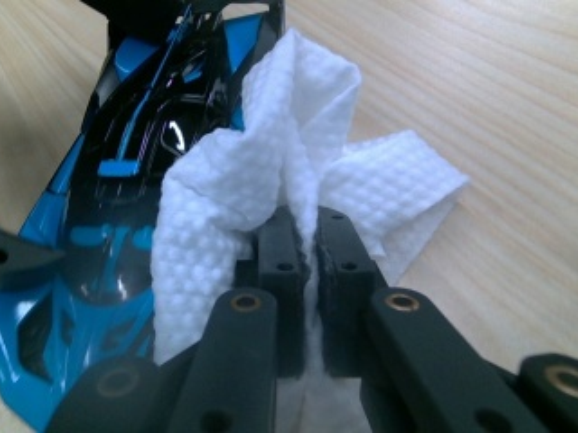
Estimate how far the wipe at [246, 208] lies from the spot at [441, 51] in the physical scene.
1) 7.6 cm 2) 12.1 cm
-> 2)
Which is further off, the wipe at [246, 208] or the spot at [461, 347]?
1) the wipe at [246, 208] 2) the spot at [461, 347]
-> 1)
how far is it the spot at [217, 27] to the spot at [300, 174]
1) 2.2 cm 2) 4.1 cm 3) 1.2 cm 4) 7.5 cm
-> 4)
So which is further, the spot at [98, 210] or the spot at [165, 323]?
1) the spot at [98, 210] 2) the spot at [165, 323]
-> 1)
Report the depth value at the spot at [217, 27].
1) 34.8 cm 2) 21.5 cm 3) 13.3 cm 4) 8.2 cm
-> 3)
